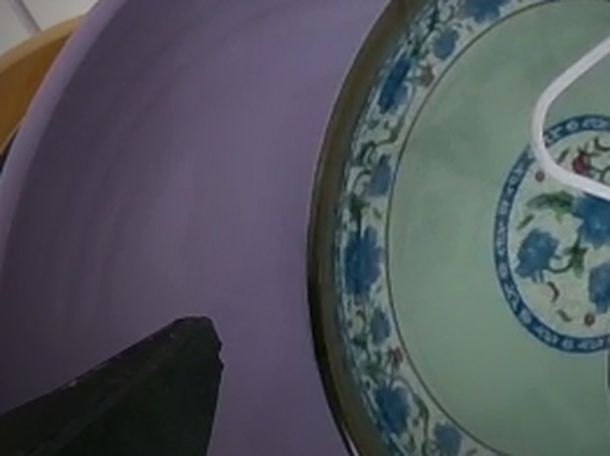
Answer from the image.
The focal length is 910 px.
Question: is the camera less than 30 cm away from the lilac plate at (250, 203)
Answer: Yes.

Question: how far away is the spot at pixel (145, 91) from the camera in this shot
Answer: About 15.1 cm.

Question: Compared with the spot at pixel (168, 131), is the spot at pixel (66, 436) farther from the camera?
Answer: No.

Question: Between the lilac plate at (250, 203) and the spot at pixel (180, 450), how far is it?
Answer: About 5.1 cm.

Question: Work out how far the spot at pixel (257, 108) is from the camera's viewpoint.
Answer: About 16.8 cm.

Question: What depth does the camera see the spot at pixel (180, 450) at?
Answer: About 13.4 cm.

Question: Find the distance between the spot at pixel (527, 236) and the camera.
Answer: About 19.1 cm.

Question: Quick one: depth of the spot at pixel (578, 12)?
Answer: About 18.7 cm.

